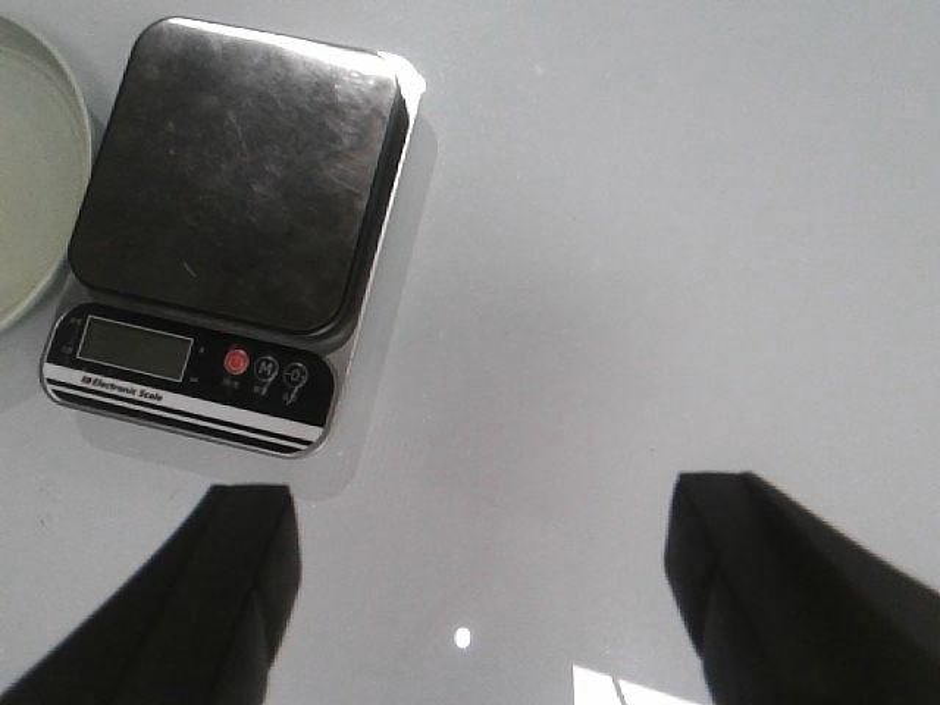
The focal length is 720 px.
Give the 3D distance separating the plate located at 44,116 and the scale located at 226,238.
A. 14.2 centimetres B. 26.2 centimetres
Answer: A
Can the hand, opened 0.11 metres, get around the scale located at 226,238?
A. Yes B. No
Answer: B
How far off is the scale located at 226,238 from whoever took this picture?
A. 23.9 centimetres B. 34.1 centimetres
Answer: B
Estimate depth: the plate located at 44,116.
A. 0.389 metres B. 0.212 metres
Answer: A
